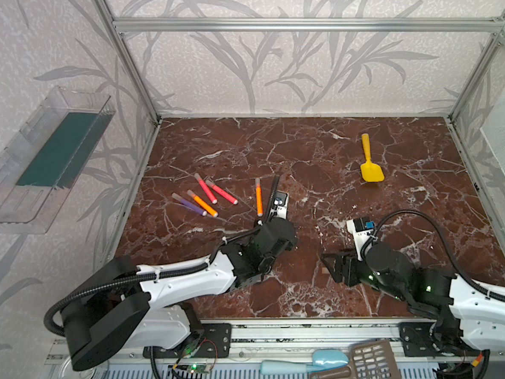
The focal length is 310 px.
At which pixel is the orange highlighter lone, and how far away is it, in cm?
(213, 212), 96.5 cm
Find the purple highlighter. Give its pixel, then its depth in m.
(176, 197), 1.001 m
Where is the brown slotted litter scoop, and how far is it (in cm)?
(374, 366), 72.4 cm
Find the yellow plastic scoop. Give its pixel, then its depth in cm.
(371, 172), 106.0 cm
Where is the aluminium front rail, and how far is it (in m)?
(253, 336), 0.771 m
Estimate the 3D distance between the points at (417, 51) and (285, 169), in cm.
60.2
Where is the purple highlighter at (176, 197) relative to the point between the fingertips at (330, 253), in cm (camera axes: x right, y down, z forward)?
-46.4, -10.5, 21.4
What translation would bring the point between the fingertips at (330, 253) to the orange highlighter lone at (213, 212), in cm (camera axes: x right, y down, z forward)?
-33.7, -6.4, 17.7
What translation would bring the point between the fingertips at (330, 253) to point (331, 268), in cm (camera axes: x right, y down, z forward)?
-0.5, 1.3, -5.8
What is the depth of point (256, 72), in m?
1.128
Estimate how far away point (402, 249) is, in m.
0.907
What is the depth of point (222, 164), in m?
1.097
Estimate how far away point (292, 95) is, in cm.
121.3
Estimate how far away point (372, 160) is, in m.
1.102
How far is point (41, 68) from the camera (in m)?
0.719
